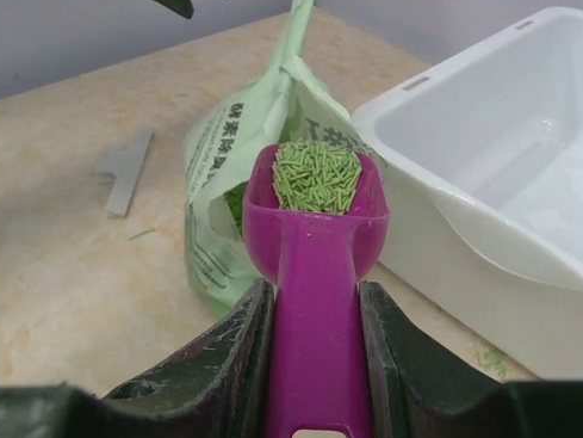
Depth to pixel 105,376, please. In inches, please. 16.1
what depth is pixel 333,273 at
In inches, please. 5.7
What's the 3D distance pixel 391,133 to pixel 111,288, in inches? 11.1
Tell me how far into the scene pixel 444,310 sits, measured from the camera. In inches, please. 17.9
What's the camera's distance to pixel 87,343, in inches? 17.0
Tell me the distance from the viewpoint to pixel 391,133. In inches, please. 17.1
Give me the range from the camera to pixel 111,288. In inches, please. 18.6
